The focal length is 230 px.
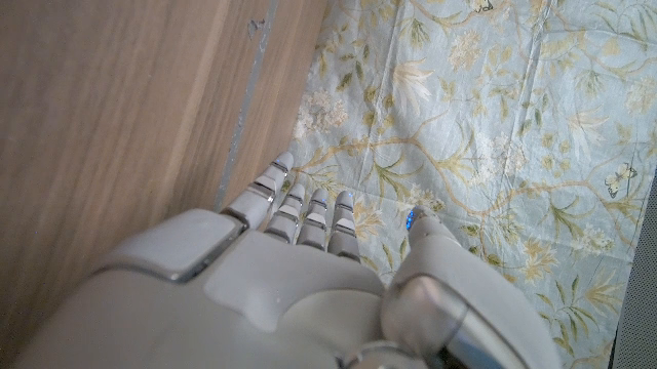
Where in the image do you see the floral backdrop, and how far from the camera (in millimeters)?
[493,122], 519 millimeters

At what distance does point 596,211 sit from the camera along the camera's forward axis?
1.752 feet

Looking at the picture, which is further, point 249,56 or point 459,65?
point 459,65

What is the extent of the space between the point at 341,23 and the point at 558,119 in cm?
53.7

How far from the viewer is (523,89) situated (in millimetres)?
521

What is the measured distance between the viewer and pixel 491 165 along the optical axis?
0.520m

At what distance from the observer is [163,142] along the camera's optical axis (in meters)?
0.141

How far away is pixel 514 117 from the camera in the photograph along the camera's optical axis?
1.712 ft

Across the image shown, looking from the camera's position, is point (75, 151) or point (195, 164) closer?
point (75, 151)

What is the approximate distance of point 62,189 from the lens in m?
0.093

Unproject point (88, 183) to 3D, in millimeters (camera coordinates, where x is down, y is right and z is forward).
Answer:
(-4, -110, 103)

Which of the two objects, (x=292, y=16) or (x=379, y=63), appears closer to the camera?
(x=292, y=16)

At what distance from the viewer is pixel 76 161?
9.6 cm

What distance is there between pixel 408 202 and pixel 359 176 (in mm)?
122

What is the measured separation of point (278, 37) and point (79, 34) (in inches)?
9.23

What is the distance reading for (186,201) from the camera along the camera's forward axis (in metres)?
0.179

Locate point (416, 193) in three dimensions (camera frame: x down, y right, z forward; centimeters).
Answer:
(0.1, 18.8, 51.2)

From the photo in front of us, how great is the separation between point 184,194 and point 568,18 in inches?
32.23
